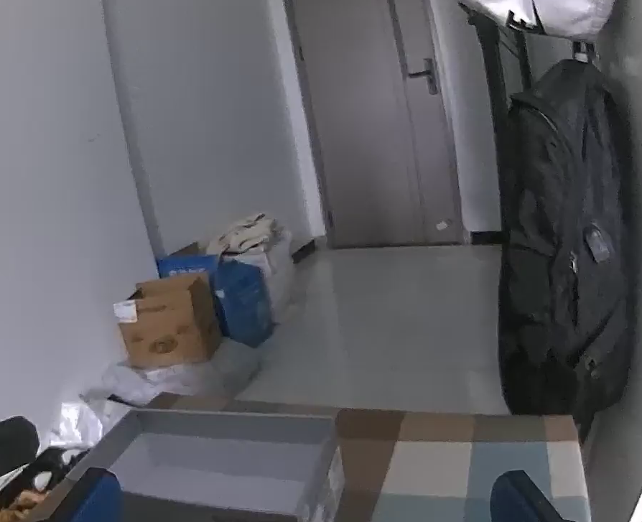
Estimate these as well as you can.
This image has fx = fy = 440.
When pixel [333, 33] and pixel [271, 361] are compared by camera distance, the farther is pixel [333, 33].
When pixel [337, 30] and pixel [89, 171] are compared by camera distance, the farther is pixel [337, 30].
When pixel [72, 303] and pixel [375, 178] are compared by camera distance, the farther is pixel [375, 178].
In this image, the depth of pixel [482, 241] is roughly 246 cm.
The estimated distance from pixel [72, 303] to pixel [482, 241] is 212 cm.
